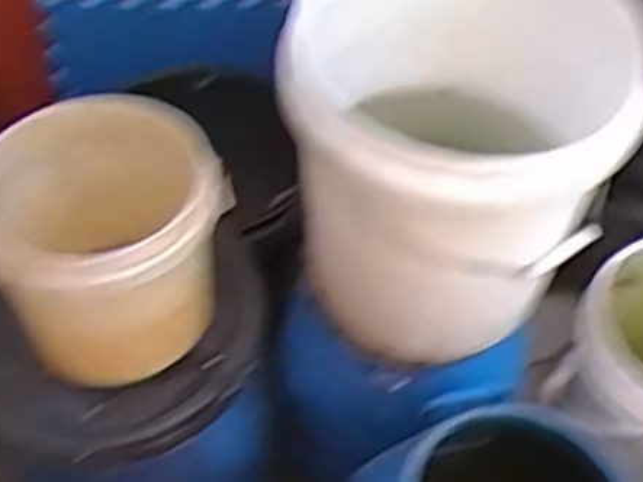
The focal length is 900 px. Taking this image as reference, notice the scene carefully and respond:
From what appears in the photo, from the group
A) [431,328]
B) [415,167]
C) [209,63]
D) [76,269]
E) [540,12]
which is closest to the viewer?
[415,167]

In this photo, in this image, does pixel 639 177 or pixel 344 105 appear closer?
pixel 344 105

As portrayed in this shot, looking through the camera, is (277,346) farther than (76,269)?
Yes

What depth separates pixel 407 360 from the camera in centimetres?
100.2

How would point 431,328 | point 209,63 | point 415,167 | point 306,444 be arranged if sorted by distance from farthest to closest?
point 209,63 → point 306,444 → point 431,328 → point 415,167

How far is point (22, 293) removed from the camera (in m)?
0.798

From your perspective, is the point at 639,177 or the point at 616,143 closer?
the point at 616,143

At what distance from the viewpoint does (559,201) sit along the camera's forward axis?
763 millimetres

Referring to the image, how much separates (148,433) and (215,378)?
0.089m

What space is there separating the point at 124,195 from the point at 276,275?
1.178ft

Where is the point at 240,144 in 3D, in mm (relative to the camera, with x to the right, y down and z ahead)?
(-102, -121, 1121)

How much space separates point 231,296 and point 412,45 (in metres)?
0.348

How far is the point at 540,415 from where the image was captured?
0.911 m

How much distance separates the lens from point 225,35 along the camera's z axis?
4.442 feet

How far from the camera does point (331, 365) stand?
109.6 centimetres

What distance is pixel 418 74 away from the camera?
1.001m

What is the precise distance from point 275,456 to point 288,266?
268 mm

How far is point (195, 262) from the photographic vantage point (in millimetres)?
848

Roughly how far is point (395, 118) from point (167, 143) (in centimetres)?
26.1

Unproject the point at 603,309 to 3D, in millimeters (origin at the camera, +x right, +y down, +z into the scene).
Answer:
(367, 90, 1179)

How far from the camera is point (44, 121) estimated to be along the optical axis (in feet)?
2.945

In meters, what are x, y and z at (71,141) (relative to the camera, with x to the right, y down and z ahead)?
(-0.257, -0.102, 0.919)

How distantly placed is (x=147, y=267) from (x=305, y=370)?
14.07 inches
